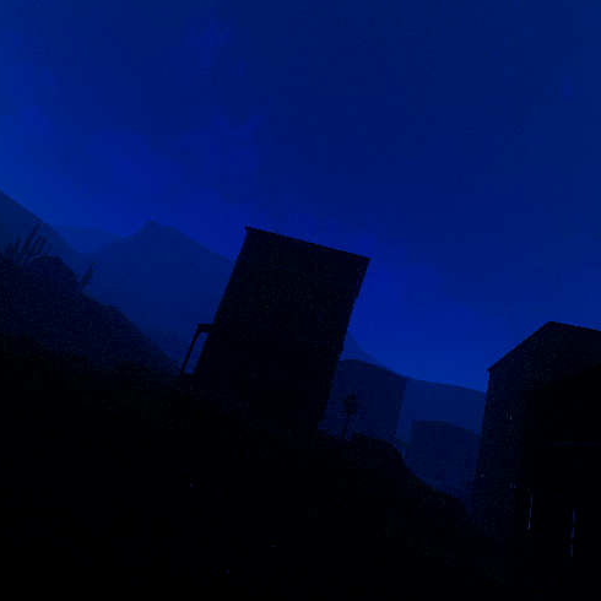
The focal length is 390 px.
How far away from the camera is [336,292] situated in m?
24.8

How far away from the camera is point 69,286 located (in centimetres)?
4189

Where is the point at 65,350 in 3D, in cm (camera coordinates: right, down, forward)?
(-1843, 387, 3052)

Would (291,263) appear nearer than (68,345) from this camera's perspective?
Yes

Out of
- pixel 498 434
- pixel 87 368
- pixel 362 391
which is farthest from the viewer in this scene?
pixel 362 391

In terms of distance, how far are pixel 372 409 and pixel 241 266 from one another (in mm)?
31517

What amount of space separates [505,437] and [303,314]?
14197mm

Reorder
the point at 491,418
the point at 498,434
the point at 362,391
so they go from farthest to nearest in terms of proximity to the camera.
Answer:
the point at 362,391 → the point at 491,418 → the point at 498,434

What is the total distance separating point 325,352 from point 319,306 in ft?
9.52

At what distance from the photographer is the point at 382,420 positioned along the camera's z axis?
49.7 m

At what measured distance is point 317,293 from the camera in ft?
81.5

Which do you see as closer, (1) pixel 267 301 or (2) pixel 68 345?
(1) pixel 267 301

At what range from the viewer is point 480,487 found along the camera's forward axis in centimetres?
2914

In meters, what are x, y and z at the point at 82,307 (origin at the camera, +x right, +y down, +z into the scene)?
(-20.70, 0.63, 36.74)

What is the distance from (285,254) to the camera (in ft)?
84.3

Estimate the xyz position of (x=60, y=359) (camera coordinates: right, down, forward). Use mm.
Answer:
(-11247, 2773, 18270)

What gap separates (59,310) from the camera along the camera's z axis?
33.7 meters

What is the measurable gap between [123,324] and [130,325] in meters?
3.64

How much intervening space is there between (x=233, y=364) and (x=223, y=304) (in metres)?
3.85

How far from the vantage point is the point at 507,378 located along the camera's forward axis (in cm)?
2742

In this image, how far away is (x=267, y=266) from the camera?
25.5m

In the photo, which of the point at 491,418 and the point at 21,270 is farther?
the point at 21,270

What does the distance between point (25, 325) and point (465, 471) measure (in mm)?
47765
